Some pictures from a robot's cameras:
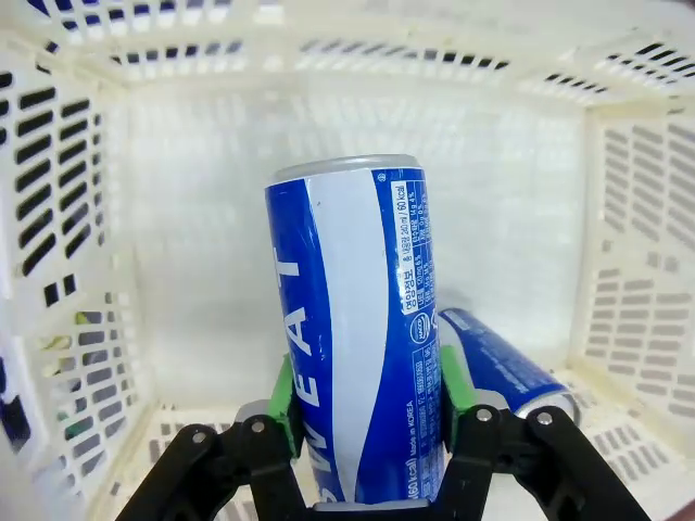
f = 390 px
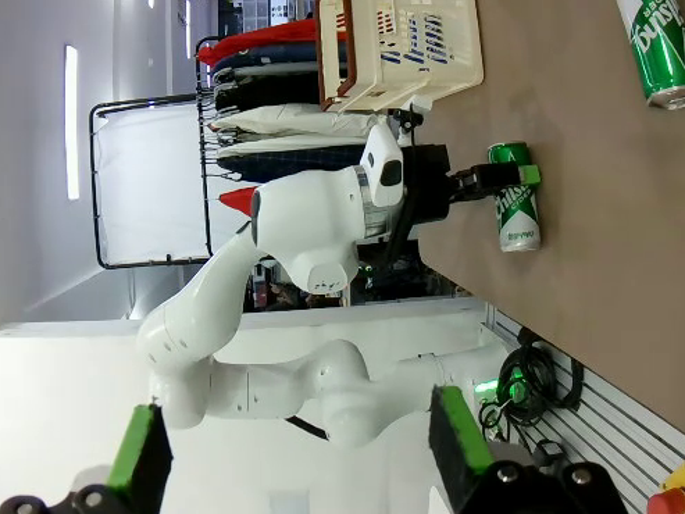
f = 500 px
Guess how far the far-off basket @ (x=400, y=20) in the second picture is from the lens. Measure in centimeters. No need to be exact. 67
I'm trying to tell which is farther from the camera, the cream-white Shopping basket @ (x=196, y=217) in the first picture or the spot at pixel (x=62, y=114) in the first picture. cream-white Shopping basket @ (x=196, y=217) in the first picture
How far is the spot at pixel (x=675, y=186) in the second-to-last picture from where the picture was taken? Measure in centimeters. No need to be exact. 20
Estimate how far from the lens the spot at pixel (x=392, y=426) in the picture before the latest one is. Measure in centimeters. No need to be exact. 11
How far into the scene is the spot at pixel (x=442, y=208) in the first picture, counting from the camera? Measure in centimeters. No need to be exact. 27
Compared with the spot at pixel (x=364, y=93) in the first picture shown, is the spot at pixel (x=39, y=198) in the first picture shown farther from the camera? no
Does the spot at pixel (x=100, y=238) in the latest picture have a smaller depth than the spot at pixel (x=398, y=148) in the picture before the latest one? no
